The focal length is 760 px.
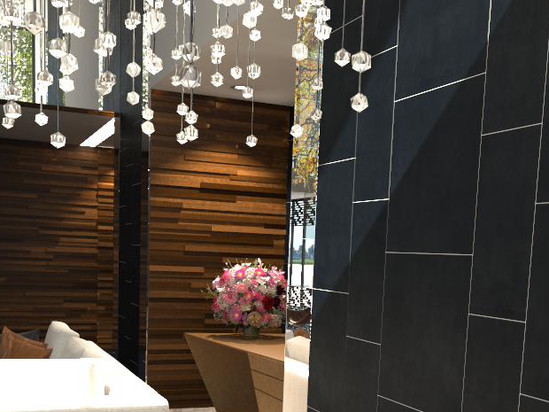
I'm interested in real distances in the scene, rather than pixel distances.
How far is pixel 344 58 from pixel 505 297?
36.4 inches

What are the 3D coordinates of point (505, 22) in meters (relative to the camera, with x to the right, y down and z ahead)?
(0.69, -0.53, 2.40)

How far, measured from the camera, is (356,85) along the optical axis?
3276mm

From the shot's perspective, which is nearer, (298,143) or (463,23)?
(463,23)

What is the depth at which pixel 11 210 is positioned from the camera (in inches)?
414

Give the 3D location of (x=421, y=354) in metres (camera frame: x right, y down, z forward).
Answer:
(0.52, 0.52, 2.64)

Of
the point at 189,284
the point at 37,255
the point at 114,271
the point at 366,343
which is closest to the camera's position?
the point at 366,343

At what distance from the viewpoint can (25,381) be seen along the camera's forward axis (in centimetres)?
379

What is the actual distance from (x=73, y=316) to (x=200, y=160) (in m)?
4.69

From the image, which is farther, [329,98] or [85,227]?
[85,227]

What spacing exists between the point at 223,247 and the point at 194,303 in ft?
1.88

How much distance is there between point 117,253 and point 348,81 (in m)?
5.28

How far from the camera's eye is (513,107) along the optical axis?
2319 mm

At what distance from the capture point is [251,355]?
17.8 ft

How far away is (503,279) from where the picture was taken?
2273mm

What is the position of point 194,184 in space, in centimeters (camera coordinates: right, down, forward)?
(-71, -17, 697)

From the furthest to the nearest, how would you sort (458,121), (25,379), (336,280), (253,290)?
(253,290) → (25,379) → (336,280) → (458,121)

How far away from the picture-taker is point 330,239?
11.1 ft

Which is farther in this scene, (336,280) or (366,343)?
(336,280)

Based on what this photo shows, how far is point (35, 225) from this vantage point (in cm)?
1058

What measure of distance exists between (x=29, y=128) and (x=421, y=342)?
25.5 feet

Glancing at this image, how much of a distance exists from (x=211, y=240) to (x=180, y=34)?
1843mm

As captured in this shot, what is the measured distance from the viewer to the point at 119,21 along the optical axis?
323 inches
